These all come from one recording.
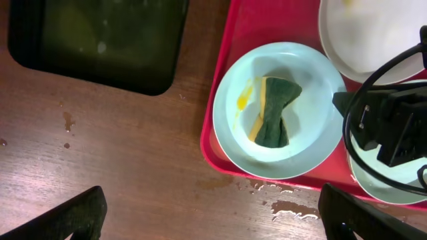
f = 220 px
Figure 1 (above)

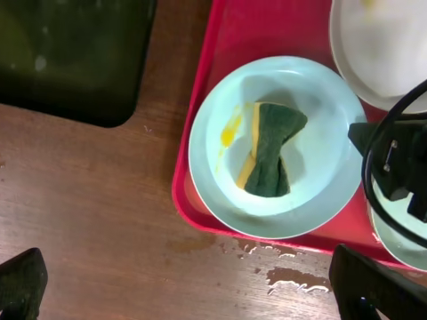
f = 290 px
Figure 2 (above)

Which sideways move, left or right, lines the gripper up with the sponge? Right.
